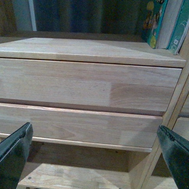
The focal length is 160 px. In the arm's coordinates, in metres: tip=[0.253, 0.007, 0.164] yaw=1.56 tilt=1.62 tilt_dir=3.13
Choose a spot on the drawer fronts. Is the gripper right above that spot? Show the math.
Drawer fronts: at (73, 84)
Going straight down, the gripper lands at: (90, 177)
Error right in the picture: about -0.024 m
Error up in the picture: about 0.309 m
Picture right, in the arm's axes = (cos(yaw), sin(yaw)) = (cos(1.56), sin(1.56)) = (0.011, 1.000)
Picture up, in the arm's axes = (-sin(yaw), cos(yaw)) = (-1.000, 0.011)
Move = error right * picture right + error up * picture up = -0.024 * (0.011, 1.000) + 0.309 * (-1.000, 0.011) = (-0.309, -0.021) m
Goal = tip + move = (0.253, 0.007) + (-0.309, -0.021) = (-0.056, -0.014) m
Distance to move = sqrt((-0.309)^2 + (-0.021)^2) = 0.310 m
Lined up (within 0.02 m)? 0.310 >= 0.02, so no
